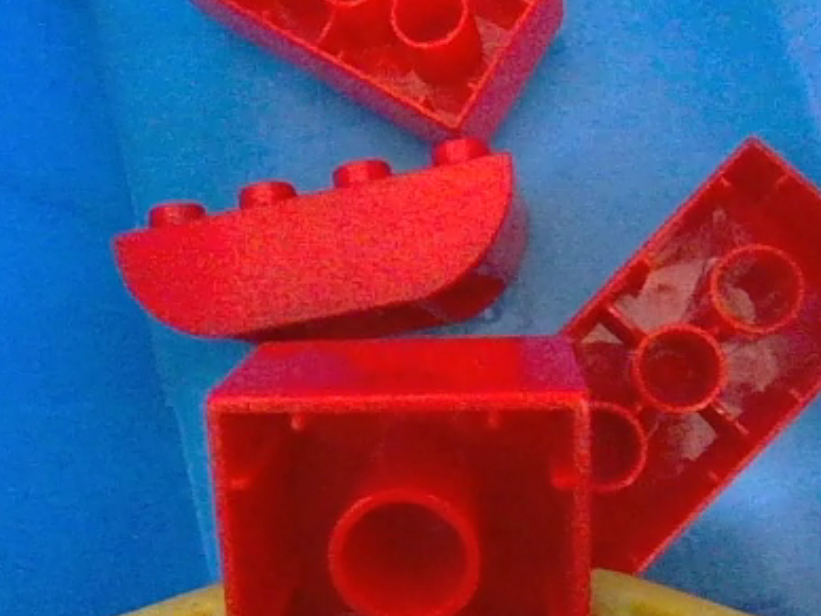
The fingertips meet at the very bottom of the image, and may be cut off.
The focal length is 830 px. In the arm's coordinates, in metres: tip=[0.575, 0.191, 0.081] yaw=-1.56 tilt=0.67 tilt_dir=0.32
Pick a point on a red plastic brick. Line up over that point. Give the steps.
Red plastic brick: at (403, 3)
Going straight down, the gripper lands at: (422, 614)
Error right in the image ≈ -0.007 m
Error up in the image ≈ 0.091 m
Image right, in the arm's axes = (cos(yaw), sin(yaw)) = (cos(-1.56), sin(-1.56)) = (0.011, -1.000)
Image up, in the arm's axes = (-sin(yaw), cos(yaw)) = (1.000, 0.011)
Move = error right · image right + error up · image up = -0.007 · (0.011, -1.000) + 0.091 · (1.000, 0.011) = (0.091, 0.008) m
Target = tip + move = (0.575, 0.191) + (0.091, 0.008) = (0.666, 0.199) m
Length of the move = √(0.091² + 0.008²) = 0.091 m
Lined up before the move (within 0.02 m)? 0.091 ≥ 0.02, so no
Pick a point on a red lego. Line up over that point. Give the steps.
Red lego: at (403, 479)
Going straight down, the gripper lands at: (422, 614)
Error right in the image ≈ 0.005 m, after correcting for the viewing angle (in raw pixels, the point is left of the landing spot)
Error up in the image ≈ 0.016 m
Image right, in the arm's axes = (cos(yaw), sin(yaw)) = (cos(-1.56), sin(-1.56)) = (0.011, -1.000)
Image up, in the arm's axes = (-sin(yaw), cos(yaw)) = (1.000, 0.011)
Move = error right · image right + error up · image up = 0.005 · (0.011, -1.000) + 0.016 · (1.000, 0.011) = (0.016, -0.005) m
Target = tip + move = (0.575, 0.191) + (0.016, -0.005) = (0.591, 0.186) m
Length of the move = √(0.016² + (-0.005)²) = 0.017 m
Lined up before the move (within 0.02 m)? 0.017 < 0.02, so yes
